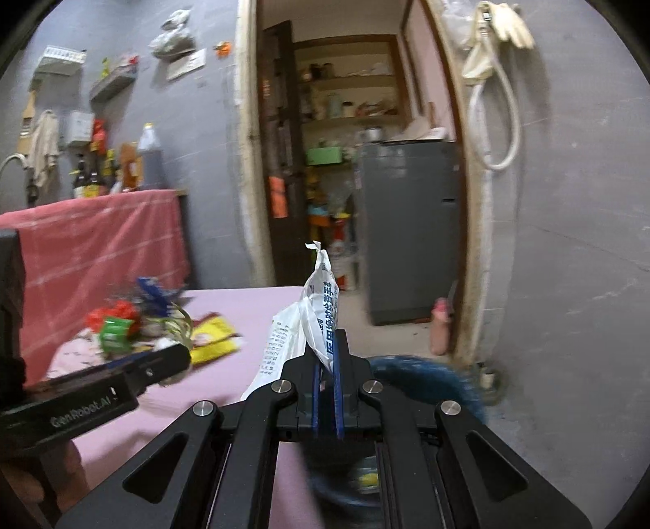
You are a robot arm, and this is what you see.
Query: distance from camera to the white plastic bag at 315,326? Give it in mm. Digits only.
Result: 107
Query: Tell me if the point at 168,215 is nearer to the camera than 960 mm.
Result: yep
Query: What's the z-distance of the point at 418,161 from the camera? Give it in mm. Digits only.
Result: 979
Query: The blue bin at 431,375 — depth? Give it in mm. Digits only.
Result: 354
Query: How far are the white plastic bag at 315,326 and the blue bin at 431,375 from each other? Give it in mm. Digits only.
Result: 341
